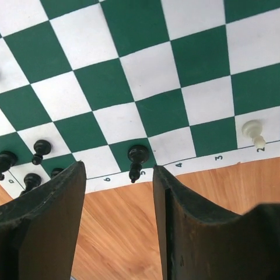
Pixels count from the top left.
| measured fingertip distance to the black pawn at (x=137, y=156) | 3 in. |
